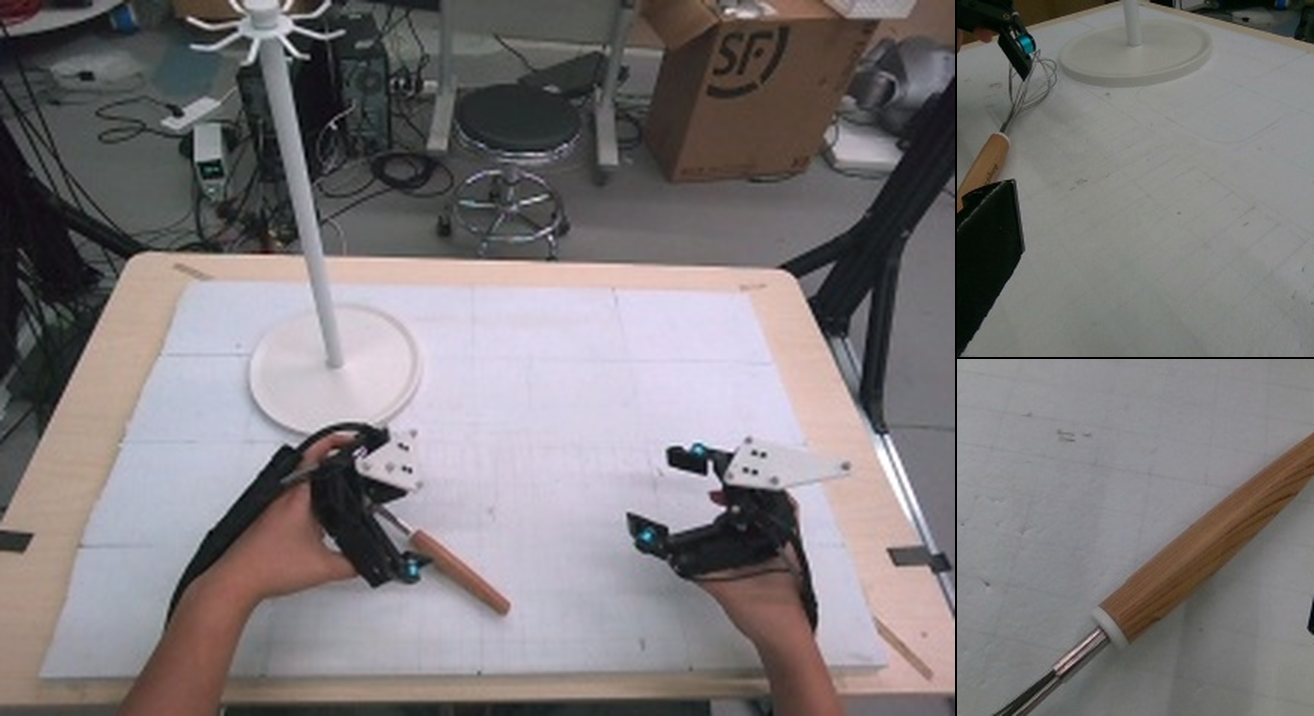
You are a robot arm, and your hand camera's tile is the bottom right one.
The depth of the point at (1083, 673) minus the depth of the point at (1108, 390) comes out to -4.6 centimetres.
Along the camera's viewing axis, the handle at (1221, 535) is 14.2 centimetres out.
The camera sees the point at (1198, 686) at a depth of 14.3 centimetres.
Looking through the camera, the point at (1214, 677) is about 14.4 centimetres away.
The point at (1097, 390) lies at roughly 18.6 centimetres from the camera.
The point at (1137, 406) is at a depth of 18.4 centimetres.
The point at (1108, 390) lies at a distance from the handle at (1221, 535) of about 9.4 centimetres.
